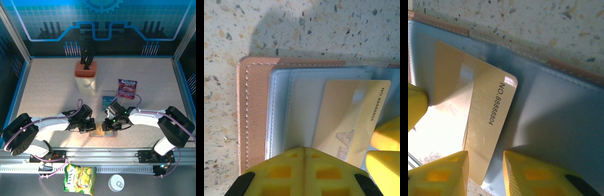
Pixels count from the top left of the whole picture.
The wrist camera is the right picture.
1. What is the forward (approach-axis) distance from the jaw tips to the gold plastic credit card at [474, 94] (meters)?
About 0.009 meters
